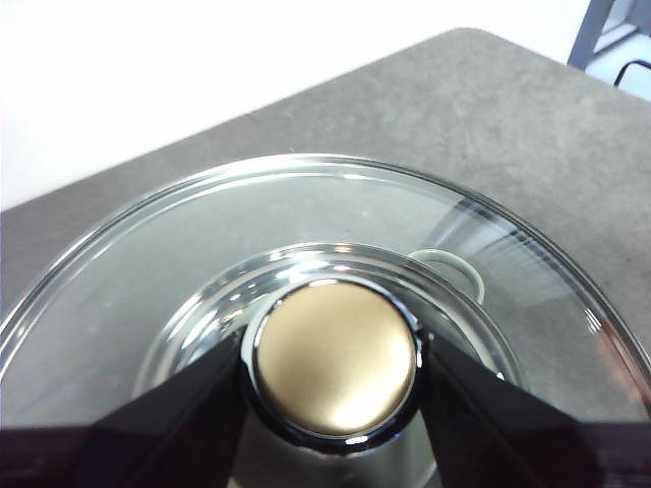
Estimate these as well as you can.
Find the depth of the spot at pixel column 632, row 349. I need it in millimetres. 171 millimetres.
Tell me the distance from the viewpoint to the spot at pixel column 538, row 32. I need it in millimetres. 1218 millimetres.
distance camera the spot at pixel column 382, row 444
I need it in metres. 0.097 metres.
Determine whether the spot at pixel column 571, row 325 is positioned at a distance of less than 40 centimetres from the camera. No.
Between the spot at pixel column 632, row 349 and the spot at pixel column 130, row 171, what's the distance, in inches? 25.0 inches.
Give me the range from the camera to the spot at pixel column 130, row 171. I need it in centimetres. 64.9 centimetres.
